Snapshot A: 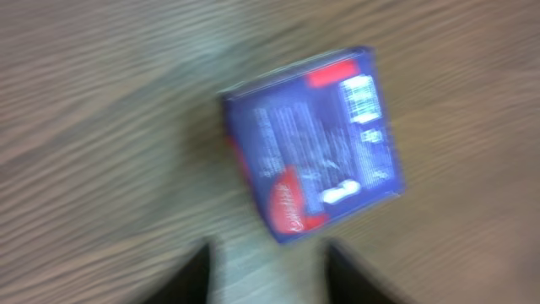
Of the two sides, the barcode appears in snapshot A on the right.
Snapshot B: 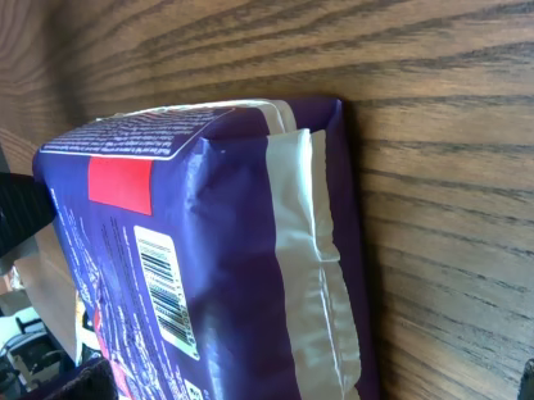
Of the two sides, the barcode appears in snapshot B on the left.
